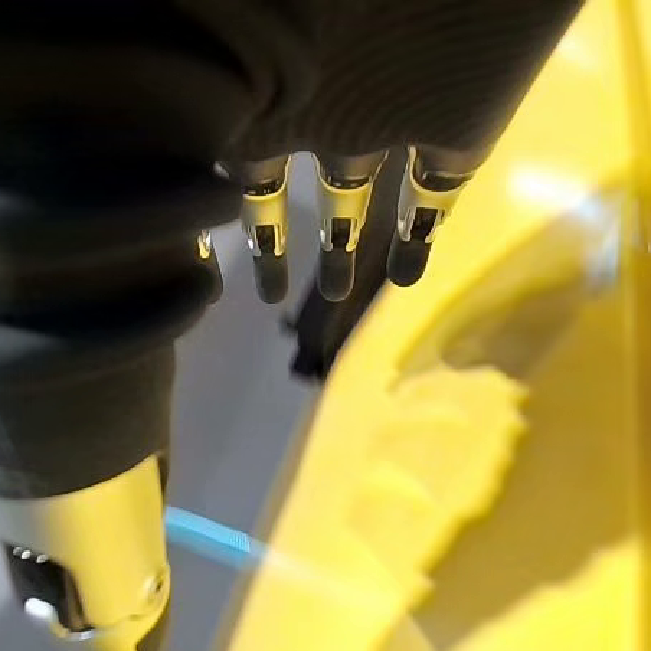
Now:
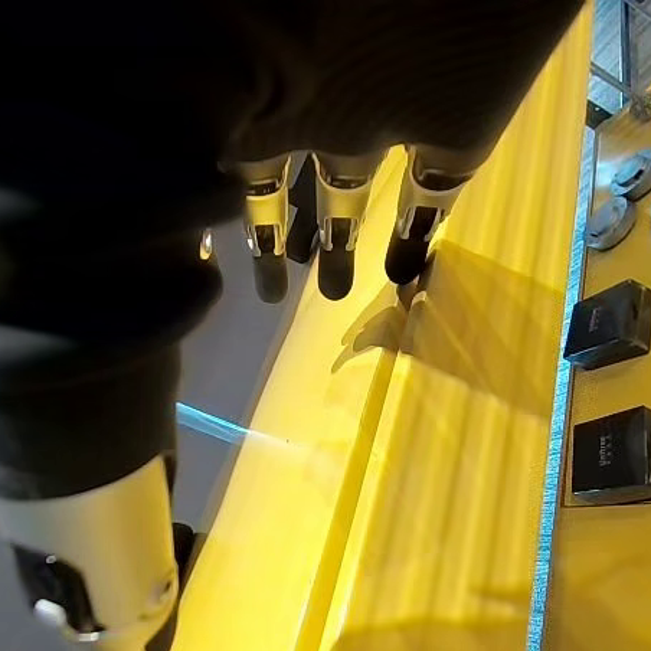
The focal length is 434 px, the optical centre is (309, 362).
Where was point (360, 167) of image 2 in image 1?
on the gripper
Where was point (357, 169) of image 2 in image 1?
on the gripper
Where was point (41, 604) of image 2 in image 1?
on the gripper
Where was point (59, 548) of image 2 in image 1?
on the gripper
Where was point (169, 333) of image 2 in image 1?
on the gripper
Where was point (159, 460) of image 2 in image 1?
on the gripper
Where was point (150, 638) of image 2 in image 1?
on the gripper
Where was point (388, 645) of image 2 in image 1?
out of view
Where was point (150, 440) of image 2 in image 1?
on the gripper
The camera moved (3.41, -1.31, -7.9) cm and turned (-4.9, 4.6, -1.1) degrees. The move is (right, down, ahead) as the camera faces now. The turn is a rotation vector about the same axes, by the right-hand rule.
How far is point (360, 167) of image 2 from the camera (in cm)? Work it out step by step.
Same point in image 1: it moves with the camera, so can't triangulate
Depth: about 9.7 cm
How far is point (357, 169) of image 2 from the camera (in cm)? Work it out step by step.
Same point in image 1: it moves with the camera, so can't triangulate
Depth: about 9.8 cm
